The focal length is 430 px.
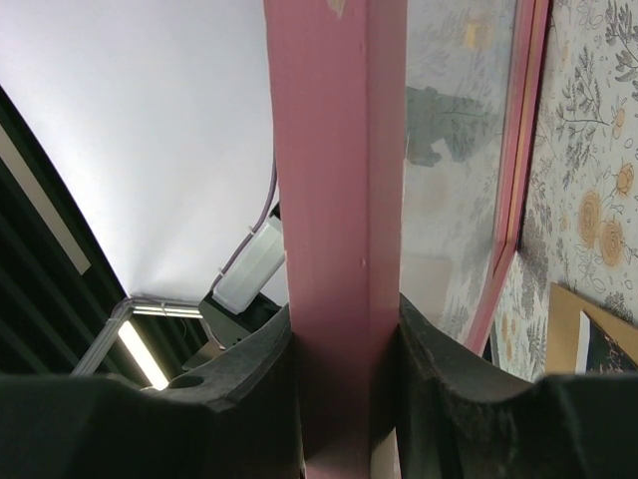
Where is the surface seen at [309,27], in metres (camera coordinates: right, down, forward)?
(-0.002, -0.042, 0.086)

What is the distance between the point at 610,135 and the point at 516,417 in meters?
0.28

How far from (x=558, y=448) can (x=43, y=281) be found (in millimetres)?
2641

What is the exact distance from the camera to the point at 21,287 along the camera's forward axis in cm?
222.4

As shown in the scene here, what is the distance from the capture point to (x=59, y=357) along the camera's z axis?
7.854ft

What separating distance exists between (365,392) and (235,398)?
2.38 inches

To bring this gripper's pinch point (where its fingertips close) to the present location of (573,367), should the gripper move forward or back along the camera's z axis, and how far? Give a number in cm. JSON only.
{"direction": "forward", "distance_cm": 13.3}

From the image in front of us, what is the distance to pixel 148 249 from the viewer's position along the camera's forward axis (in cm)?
109.9

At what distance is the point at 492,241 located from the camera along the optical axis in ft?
1.59

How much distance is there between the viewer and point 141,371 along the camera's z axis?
3.10 metres

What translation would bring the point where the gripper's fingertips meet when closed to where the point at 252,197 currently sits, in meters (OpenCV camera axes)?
(-0.145, -0.107, 0.754)

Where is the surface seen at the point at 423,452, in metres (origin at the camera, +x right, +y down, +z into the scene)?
(0.017, 0.035, 0.069)

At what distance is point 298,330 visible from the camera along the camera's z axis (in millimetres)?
104

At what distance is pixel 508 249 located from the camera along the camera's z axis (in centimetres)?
49.1

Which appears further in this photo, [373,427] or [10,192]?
[10,192]

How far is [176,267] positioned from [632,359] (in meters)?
1.05

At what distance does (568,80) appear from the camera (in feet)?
1.09

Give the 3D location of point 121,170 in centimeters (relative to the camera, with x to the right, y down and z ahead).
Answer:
(-41.4, -14.6, 94.0)

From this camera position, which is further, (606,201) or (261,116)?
(261,116)

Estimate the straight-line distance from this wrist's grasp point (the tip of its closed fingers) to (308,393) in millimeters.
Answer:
42

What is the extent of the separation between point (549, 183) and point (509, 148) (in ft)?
0.31

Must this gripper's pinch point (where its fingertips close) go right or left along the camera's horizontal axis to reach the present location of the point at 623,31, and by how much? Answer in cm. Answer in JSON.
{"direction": "right", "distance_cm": 16.9}

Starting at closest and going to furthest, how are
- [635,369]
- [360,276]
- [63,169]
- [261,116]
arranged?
1. [360,276]
2. [635,369]
3. [261,116]
4. [63,169]

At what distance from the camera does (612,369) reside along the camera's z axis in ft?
0.73

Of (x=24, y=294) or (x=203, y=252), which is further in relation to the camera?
(x=24, y=294)

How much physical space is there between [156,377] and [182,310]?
92.16 inches

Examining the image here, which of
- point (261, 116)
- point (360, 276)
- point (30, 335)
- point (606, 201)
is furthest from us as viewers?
point (30, 335)
